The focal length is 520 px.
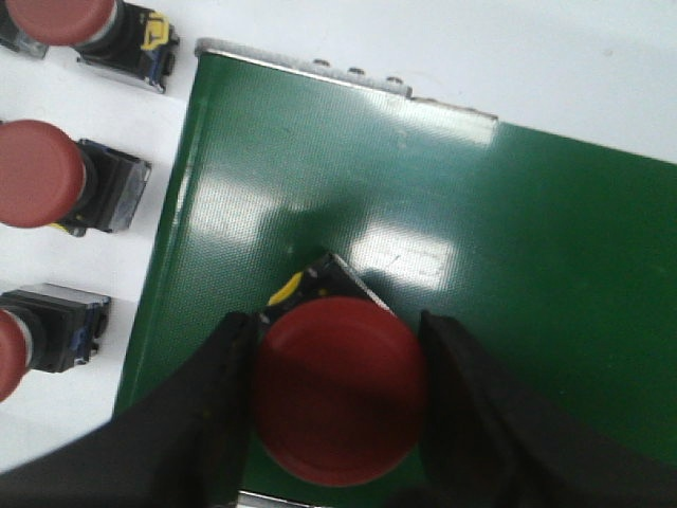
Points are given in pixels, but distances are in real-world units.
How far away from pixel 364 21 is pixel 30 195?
0.554 ft

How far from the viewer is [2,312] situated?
0.18 meters

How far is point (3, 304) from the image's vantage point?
215mm

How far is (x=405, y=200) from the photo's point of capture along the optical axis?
0.614 ft

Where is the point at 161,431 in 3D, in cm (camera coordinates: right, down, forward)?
(-2.4, 2.7, 7.1)

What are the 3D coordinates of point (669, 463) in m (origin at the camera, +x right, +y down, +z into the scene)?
(0.119, 0.084, 0.188)

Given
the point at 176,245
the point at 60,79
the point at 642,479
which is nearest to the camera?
the point at 642,479

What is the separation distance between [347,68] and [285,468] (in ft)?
0.64

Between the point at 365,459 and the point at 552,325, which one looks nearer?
the point at 365,459

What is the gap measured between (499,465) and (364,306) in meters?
0.05

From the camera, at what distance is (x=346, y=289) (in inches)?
6.24

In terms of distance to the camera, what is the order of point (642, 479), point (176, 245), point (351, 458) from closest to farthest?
point (642, 479) → point (351, 458) → point (176, 245)

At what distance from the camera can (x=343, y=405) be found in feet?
0.36

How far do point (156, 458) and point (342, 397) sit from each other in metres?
0.05

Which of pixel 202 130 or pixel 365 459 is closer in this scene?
pixel 365 459

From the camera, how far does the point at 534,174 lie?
7.40 inches

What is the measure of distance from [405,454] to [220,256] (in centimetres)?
10.1

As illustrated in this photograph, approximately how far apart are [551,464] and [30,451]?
0.27 metres

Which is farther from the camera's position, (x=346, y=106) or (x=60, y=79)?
(x=60, y=79)

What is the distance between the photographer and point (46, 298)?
0.22 metres

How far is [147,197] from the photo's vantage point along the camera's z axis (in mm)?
254

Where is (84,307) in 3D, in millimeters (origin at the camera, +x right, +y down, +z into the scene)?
(-111, 33, 227)

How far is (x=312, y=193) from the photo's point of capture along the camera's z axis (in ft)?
0.61
